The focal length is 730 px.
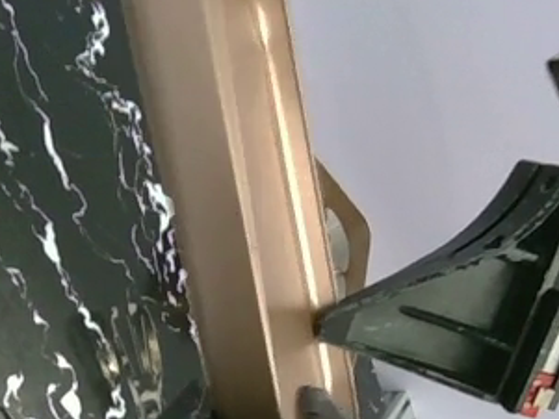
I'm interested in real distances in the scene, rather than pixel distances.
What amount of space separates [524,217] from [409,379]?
2.181 feet

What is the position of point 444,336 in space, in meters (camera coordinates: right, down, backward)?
(0.069, 0.053, -0.300)

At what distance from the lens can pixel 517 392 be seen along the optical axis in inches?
11.40

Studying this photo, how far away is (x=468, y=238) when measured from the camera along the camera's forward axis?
0.313m

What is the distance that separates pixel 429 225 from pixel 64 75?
456mm

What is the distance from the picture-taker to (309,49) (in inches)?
32.96

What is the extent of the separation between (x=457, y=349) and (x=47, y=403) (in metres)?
0.287

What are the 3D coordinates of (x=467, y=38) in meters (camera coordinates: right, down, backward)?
(0.189, -0.172, -0.760)

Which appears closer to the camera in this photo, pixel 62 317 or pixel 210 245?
pixel 210 245

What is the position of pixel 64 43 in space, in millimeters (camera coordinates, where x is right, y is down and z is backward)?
(-159, -121, -547)

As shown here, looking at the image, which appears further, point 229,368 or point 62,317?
point 62,317

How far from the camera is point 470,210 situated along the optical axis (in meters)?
0.807

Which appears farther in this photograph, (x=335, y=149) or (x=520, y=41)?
(x=335, y=149)

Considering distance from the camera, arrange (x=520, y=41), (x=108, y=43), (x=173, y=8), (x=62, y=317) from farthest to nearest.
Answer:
(x=520, y=41), (x=108, y=43), (x=62, y=317), (x=173, y=8)

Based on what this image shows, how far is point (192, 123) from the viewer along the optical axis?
0.364 ft

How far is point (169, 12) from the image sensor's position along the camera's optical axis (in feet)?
0.358

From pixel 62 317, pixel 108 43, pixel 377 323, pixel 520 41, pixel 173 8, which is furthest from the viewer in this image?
pixel 520 41

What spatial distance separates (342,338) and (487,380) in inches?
2.53

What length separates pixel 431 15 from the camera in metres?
0.770

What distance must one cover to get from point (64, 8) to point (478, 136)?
0.440 metres

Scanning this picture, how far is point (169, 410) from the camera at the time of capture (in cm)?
11.2

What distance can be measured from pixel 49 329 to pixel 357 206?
46.9cm

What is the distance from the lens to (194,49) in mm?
110
